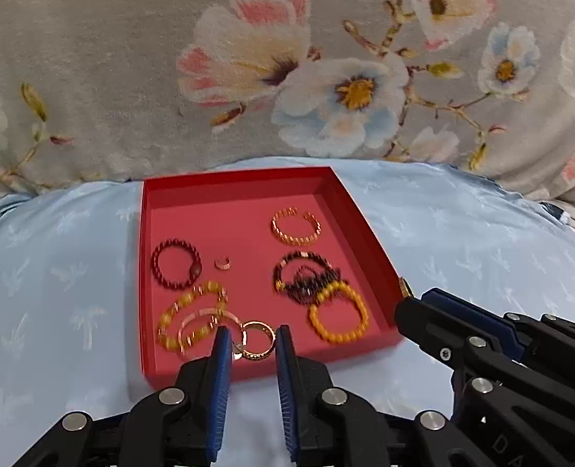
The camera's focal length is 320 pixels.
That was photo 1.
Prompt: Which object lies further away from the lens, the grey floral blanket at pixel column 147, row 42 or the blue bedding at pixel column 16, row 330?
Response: The grey floral blanket lies farther out.

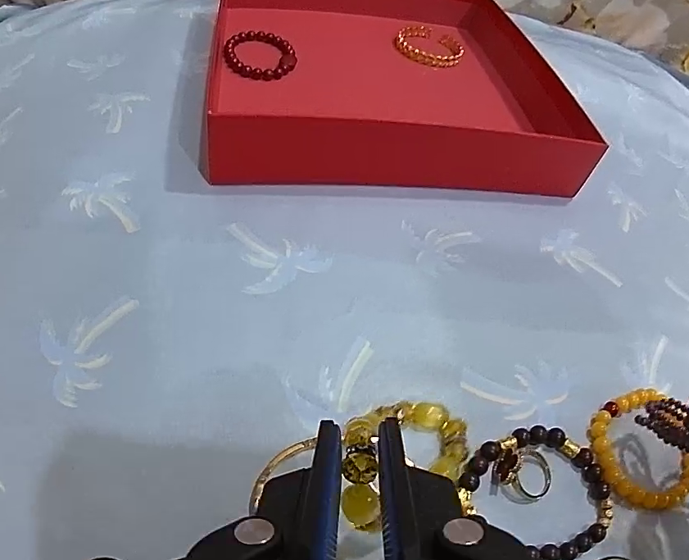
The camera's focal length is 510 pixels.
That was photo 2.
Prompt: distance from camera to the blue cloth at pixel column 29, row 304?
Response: Looks like 19.0 cm.

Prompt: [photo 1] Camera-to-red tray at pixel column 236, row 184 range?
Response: Close to 40.1 cm.

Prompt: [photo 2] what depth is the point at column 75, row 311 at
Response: The camera is 19.3 cm from the point at column 75, row 311.

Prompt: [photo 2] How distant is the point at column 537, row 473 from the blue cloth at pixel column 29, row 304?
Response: approx 22.5 cm

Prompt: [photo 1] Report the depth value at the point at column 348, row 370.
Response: Maybe 27.4 cm.

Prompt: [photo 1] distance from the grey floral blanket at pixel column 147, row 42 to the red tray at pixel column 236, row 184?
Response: Close to 22.3 cm.

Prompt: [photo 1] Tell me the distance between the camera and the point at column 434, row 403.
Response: The depth is 25.1 cm.

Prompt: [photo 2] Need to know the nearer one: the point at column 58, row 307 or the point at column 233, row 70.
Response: The point at column 58, row 307 is closer to the camera.

